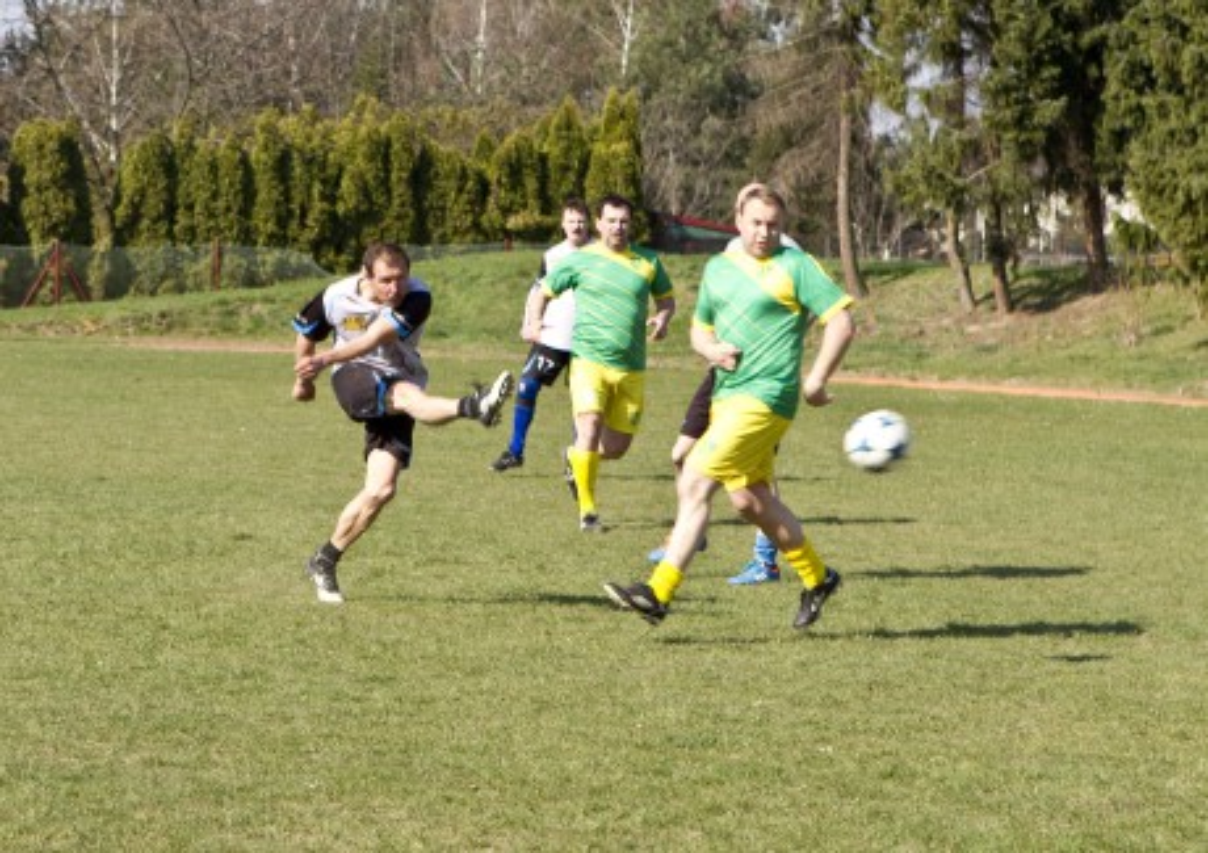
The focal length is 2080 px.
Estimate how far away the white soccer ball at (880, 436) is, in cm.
971.1
